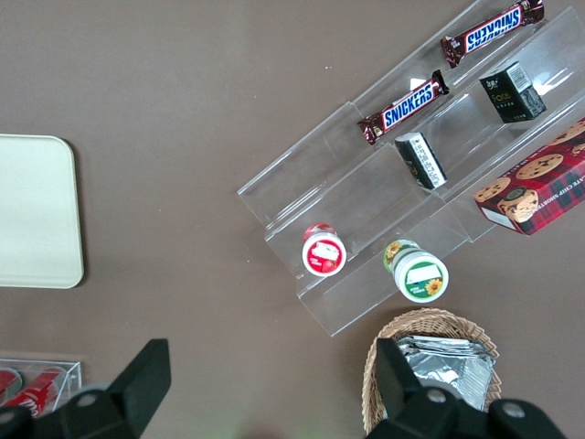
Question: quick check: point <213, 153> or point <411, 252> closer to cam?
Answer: point <411, 252>

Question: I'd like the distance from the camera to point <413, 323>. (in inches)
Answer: 23.7

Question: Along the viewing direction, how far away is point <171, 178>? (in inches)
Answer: 22.9

